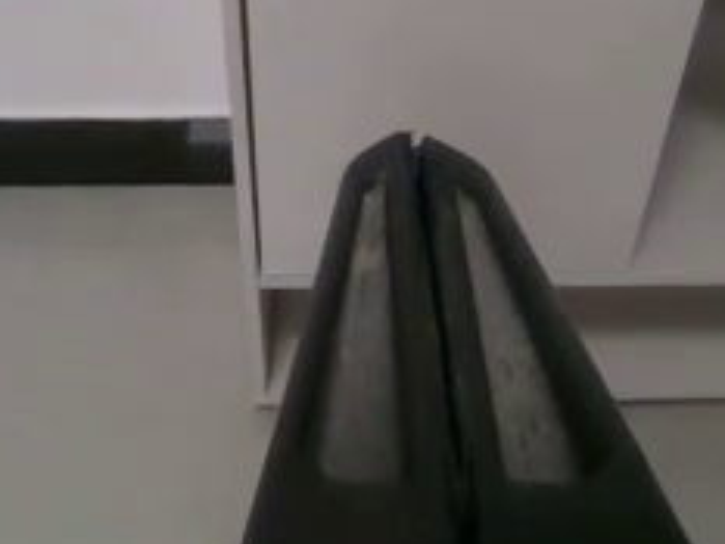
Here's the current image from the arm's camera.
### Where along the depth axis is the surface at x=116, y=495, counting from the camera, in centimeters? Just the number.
69

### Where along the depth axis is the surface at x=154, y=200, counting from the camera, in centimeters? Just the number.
88

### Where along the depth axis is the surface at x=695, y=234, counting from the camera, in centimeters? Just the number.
69

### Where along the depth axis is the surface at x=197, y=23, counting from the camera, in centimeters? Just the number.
80

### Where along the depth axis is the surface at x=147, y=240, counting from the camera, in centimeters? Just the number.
85

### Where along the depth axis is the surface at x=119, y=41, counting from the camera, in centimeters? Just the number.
80

